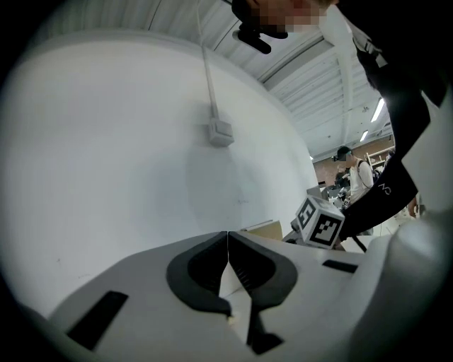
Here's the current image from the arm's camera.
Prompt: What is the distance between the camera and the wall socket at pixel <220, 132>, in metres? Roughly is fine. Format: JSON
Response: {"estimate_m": 0.34}

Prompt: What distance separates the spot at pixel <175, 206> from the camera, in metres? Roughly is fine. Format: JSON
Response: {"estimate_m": 0.24}

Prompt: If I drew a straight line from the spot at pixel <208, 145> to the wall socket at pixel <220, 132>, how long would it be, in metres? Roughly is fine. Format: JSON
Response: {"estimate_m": 0.06}

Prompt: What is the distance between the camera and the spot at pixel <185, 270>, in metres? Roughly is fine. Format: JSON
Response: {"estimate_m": 0.04}

